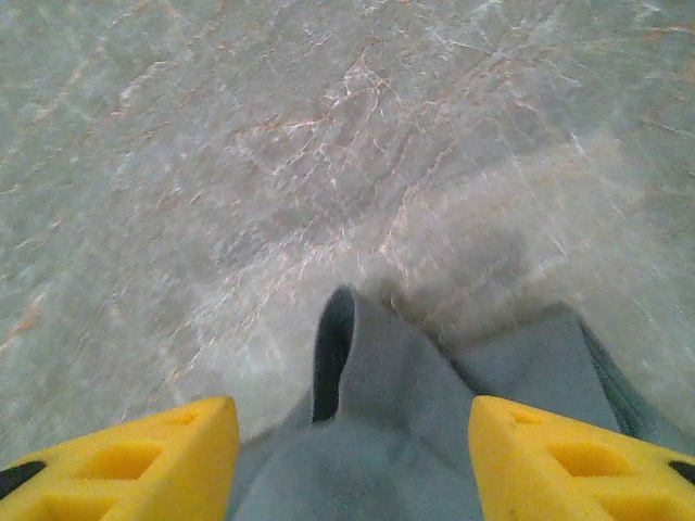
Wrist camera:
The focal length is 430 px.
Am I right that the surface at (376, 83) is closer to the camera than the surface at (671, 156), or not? Nope.
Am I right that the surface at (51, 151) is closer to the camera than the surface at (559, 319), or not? Nope.
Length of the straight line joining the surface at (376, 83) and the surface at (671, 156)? 5.0 in.
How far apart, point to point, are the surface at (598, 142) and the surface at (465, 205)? 2.3 in.
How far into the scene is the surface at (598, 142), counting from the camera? 6.8 in.
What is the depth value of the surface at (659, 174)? 6.5 in.
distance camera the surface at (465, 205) 7.4 in.
